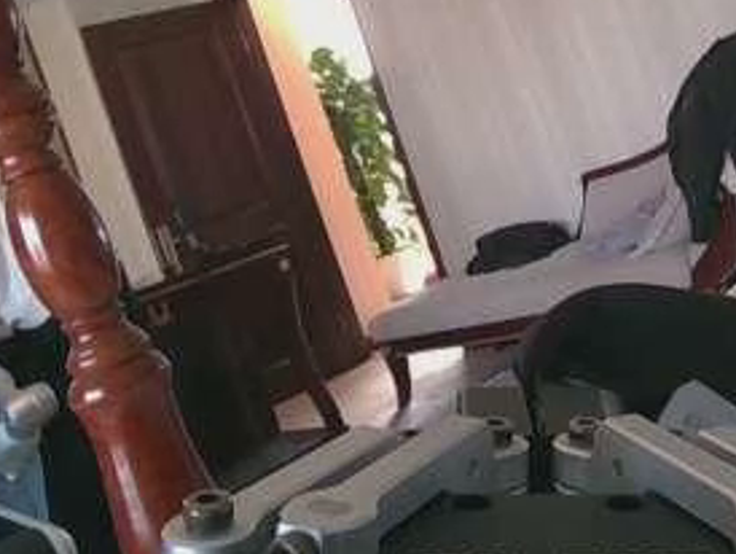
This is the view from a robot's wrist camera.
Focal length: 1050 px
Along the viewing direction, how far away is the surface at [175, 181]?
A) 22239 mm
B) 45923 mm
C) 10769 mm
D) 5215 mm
D)
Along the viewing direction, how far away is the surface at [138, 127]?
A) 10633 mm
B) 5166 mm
B)
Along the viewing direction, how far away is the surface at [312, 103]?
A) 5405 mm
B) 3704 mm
A)
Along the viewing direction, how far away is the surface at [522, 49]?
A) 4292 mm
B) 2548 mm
A)
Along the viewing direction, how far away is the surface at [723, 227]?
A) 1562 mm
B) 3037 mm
B)
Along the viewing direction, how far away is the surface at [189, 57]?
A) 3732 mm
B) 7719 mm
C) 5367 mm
C)
